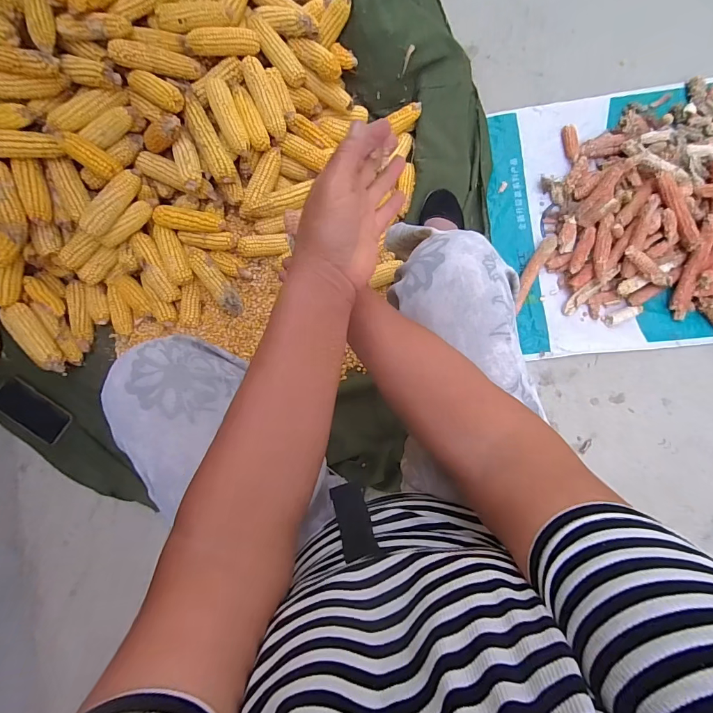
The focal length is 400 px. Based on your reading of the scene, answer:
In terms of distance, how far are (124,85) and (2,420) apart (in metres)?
0.743

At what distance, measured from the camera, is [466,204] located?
84.3 cm

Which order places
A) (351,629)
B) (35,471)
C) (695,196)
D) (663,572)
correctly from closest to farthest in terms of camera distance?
(663,572) < (351,629) < (695,196) < (35,471)

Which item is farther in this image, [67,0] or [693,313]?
[693,313]

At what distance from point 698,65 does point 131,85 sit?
1.248m

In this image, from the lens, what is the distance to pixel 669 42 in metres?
0.855

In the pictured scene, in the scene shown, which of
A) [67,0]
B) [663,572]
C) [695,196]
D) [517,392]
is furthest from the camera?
[695,196]

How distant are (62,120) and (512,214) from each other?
3.047 feet

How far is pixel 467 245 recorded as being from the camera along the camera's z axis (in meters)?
0.376

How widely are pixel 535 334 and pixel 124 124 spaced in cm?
91.8

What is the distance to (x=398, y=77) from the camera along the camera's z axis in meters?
0.860

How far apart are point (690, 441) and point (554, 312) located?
0.385m

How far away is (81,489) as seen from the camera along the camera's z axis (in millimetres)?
899

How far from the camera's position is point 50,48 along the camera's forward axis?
69.9cm

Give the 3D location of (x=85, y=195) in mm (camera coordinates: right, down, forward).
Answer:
(-538, -325, 809)

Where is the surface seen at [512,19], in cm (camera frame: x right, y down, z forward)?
(38.6, -82.8, 91.8)

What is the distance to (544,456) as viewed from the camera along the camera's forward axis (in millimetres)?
278

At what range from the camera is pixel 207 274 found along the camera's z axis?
2.712ft

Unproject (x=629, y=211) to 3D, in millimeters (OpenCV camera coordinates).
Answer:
(580, -308, 796)

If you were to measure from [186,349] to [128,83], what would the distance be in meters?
0.649

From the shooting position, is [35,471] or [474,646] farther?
[35,471]

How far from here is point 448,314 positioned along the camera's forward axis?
14.61 inches

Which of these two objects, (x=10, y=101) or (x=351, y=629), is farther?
(x=10, y=101)
